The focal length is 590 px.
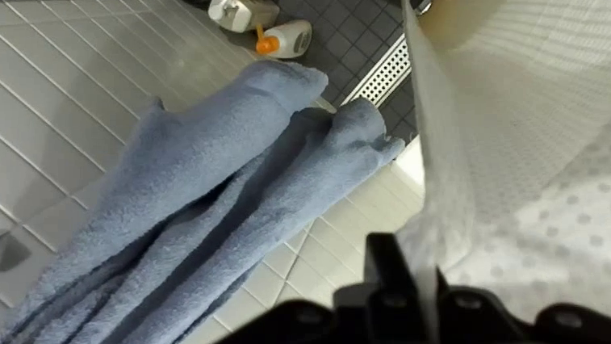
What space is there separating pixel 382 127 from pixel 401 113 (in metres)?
0.664

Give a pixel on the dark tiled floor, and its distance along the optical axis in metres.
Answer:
[336,0], 1.445 metres

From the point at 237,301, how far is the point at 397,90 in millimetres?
968

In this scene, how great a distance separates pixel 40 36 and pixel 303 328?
768 millimetres

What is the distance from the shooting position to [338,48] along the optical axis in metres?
1.473

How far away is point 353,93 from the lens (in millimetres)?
1500

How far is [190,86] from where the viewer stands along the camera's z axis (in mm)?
986

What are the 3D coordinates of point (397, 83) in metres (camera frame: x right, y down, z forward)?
(0.225, -0.215, 1.473)

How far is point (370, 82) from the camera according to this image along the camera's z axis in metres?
1.483

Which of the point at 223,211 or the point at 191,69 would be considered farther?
the point at 191,69

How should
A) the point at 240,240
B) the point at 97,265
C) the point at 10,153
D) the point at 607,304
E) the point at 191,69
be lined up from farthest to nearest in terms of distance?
1. the point at 191,69
2. the point at 10,153
3. the point at 240,240
4. the point at 97,265
5. the point at 607,304

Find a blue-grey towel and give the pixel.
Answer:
(193,138)

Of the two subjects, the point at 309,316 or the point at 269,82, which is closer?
the point at 309,316

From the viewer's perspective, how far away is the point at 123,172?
457mm

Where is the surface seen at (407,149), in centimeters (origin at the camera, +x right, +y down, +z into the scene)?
(25.7, -5.5, 151.5)

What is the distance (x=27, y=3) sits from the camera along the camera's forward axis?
0.810m

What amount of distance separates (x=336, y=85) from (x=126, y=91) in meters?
0.765

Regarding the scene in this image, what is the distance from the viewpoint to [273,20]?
1.447 meters

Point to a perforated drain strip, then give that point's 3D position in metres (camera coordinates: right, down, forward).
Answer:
(385, 73), at (0.194, -0.240, 1.470)

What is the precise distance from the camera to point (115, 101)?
30.43 inches
